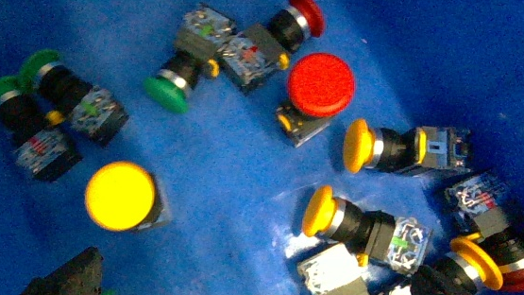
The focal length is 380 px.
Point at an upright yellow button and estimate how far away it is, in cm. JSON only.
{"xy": [120, 195], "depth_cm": 20.4}
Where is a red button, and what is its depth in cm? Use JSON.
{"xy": [321, 84], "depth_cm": 22.2}
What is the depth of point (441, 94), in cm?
25.1
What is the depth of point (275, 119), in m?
0.285
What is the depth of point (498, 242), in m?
0.238
